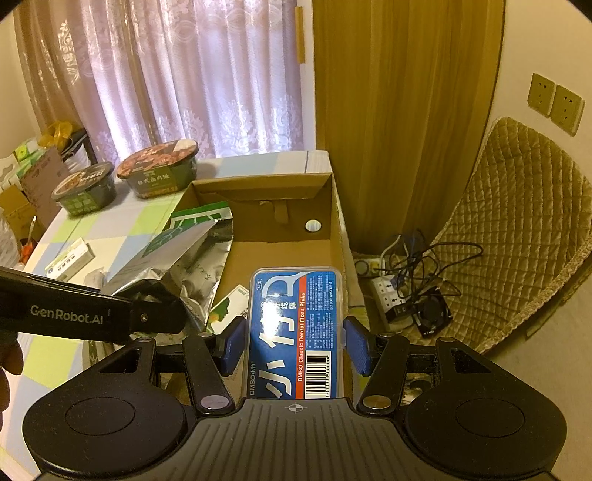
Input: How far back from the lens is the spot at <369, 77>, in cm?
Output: The depth is 53.9 cm.
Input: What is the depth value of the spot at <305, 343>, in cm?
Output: It's about 12.9 cm away.
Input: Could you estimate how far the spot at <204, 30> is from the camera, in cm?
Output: Roughly 101.4 cm.
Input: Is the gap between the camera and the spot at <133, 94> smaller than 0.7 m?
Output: no
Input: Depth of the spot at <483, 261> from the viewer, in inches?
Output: The spot at <483, 261> sits about 23.6 in away.
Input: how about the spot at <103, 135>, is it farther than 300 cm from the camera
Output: no
